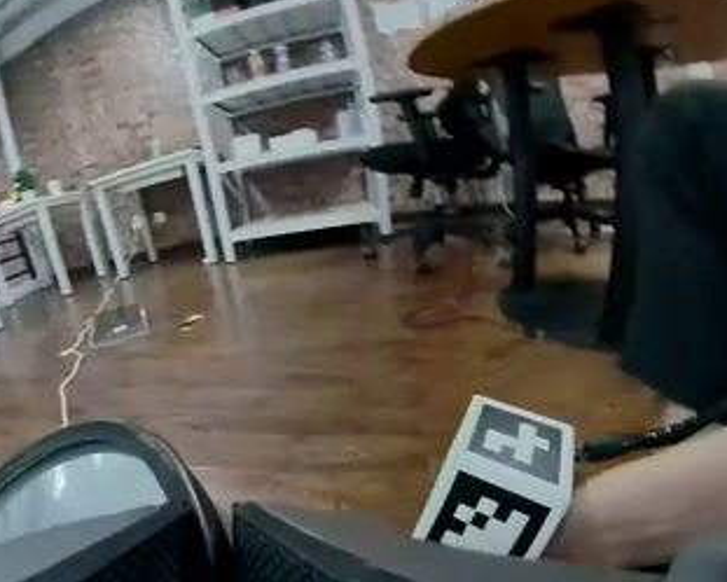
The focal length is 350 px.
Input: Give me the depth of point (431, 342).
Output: 959mm
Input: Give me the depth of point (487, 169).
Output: 1578mm
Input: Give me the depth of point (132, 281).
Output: 1971mm
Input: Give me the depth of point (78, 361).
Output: 905mm
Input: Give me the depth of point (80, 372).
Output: 834mm
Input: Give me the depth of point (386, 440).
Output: 612mm
